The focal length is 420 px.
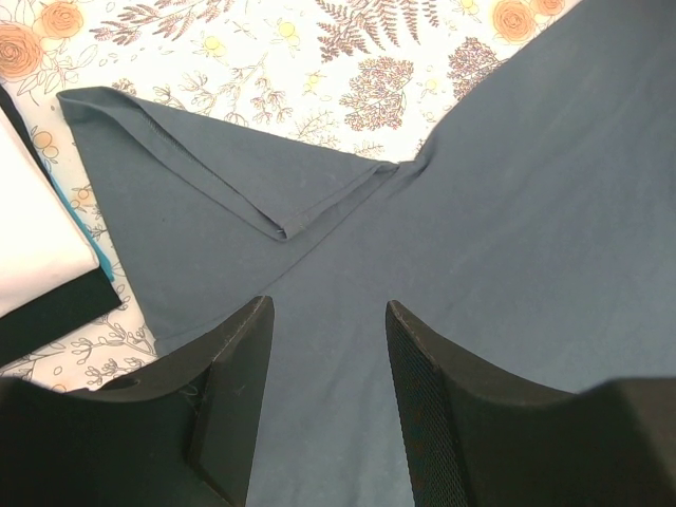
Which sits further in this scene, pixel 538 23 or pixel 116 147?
pixel 538 23

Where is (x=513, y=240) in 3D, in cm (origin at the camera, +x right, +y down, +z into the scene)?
(15.2, -1.4, 34.0)

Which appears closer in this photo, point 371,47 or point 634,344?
point 371,47

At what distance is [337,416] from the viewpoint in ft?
1.018

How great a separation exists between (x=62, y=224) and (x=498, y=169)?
0.317m

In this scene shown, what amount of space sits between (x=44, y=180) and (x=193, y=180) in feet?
0.299

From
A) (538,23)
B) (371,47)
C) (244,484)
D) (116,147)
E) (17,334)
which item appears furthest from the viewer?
(538,23)

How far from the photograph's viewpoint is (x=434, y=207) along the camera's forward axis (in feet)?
1.083

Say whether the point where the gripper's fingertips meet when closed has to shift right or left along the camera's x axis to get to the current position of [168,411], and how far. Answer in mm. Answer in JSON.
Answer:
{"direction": "left", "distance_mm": 21}

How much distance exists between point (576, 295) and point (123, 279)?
14.13 inches

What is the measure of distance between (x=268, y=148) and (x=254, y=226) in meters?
0.060

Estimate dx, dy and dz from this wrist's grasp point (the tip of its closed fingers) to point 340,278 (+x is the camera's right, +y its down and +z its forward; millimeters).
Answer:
(10, -2, 166)

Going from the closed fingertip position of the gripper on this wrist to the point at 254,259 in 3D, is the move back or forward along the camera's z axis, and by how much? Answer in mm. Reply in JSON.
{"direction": "forward", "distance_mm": 156}

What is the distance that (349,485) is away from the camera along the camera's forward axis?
309 mm

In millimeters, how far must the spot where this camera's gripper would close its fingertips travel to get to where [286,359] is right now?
170

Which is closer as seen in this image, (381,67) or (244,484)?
(244,484)

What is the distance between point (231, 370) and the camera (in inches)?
3.61

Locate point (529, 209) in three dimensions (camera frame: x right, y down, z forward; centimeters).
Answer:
(16.7, -4.0, 34.4)

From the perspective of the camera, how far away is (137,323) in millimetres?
290

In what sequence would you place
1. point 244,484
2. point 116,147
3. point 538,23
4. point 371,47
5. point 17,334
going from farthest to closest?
point 538,23 → point 371,47 → point 116,147 → point 17,334 → point 244,484

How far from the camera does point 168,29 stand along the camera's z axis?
30.4 centimetres

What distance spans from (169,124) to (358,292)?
0.186 meters

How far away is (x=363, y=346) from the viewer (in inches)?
12.43

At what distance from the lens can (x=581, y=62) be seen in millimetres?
359

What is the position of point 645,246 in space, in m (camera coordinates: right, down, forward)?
(0.279, -0.009, 0.361)

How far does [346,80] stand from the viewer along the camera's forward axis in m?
0.324

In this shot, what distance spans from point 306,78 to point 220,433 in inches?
11.52
